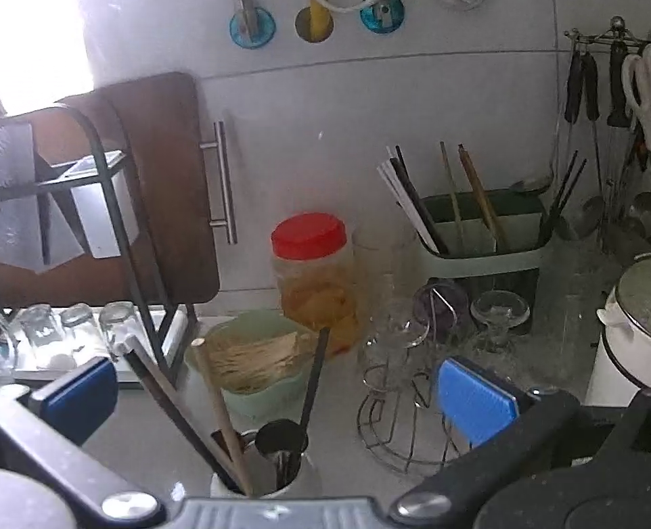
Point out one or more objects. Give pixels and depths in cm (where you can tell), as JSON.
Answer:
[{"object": "red-lidded jar", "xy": [312, 270], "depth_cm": 60.0}, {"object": "wire glass stand", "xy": [407, 425]}, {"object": "black dish rack", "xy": [118, 213], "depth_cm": 49.1}, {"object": "green utensil holder", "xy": [481, 236], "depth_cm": 58.9}, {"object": "white cup", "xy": [222, 487], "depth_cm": 33.6}]

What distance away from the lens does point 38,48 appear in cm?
55.8

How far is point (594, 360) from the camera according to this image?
1.598ft

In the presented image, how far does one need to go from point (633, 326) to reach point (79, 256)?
628 mm

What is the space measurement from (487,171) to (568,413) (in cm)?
58.8

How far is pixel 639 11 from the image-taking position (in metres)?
0.513

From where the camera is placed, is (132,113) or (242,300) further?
(242,300)

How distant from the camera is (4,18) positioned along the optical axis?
0.535 meters

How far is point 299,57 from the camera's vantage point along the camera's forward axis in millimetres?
567

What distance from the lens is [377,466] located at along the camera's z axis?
48.9 centimetres

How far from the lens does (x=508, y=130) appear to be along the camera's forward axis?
0.601m

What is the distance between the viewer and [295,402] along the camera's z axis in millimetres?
566

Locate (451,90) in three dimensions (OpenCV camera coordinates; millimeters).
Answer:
(160, -213, 581)

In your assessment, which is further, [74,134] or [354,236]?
[354,236]

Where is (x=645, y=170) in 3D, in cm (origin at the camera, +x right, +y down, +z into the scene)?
(39.0, -10.8, 50.7)

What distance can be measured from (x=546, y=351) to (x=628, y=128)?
277 mm

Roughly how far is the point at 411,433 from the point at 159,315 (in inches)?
15.68

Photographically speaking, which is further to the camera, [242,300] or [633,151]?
[242,300]
